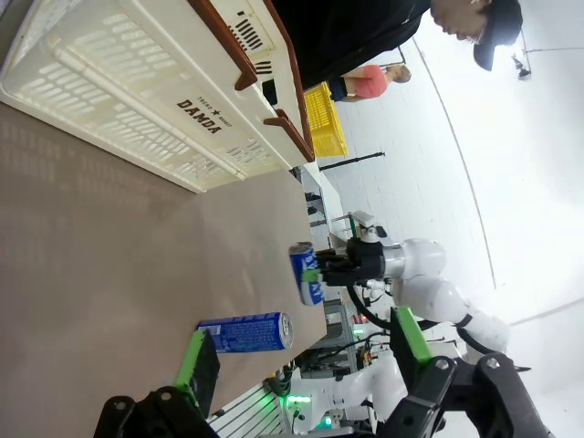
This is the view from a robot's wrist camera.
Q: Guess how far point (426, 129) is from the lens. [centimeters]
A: 367.9
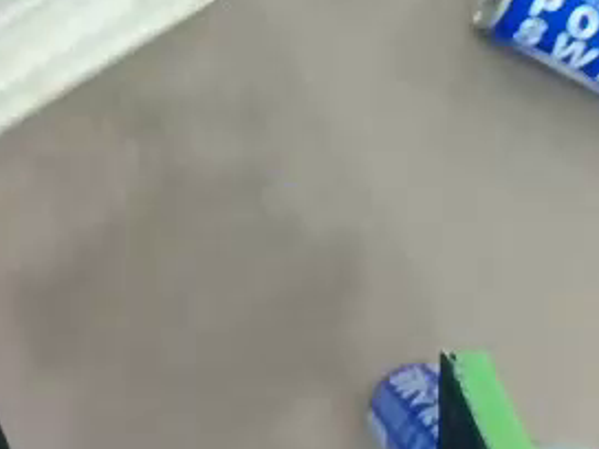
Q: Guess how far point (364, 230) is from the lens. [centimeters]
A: 39.5
